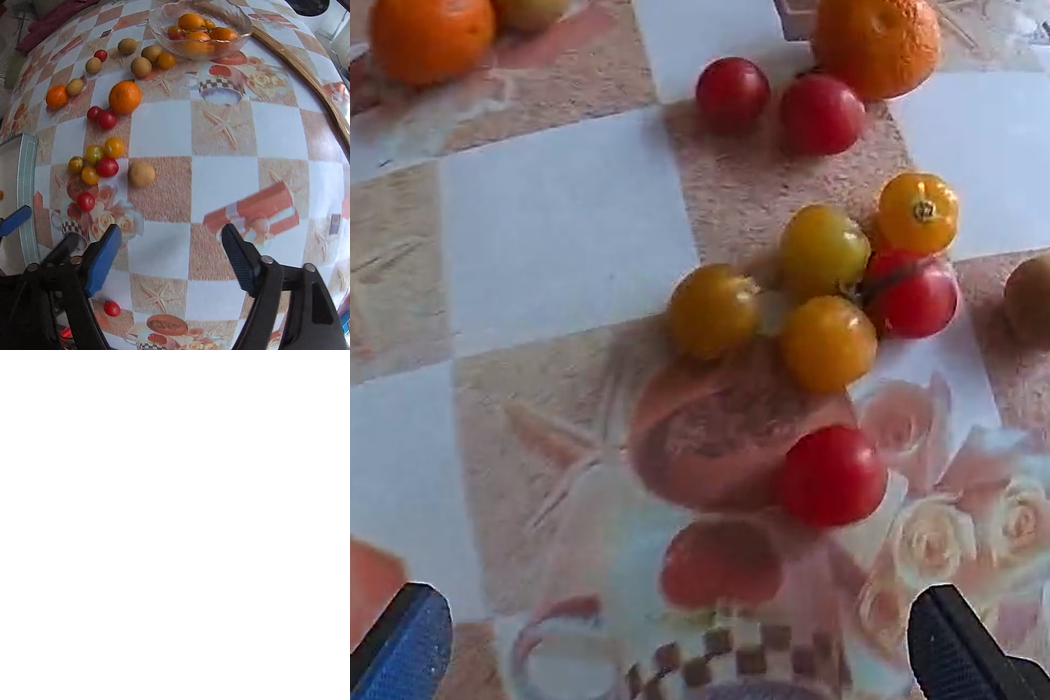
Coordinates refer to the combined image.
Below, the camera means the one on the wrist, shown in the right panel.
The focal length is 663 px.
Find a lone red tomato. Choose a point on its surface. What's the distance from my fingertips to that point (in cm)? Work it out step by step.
Where the fingertips would meet: pixel (676, 580), depth ≈ 13.1 cm
Lone red tomato: pixel (831, 476), depth ≈ 13.5 cm
Ahead = object depth − fingertip depth = 13.5 − 13.1 = 0.4 cm
Right of the fingertips ≈ 3.2 cm
Down from the fingertips ≈ -2.1 cm
Straight-line distance = √(ahead² + right² + down²) = √(0.4² + 3.2² + (-2.1)²) = 3.8 cm
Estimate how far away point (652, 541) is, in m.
0.15
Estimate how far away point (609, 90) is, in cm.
17.7
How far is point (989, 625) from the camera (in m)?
0.14
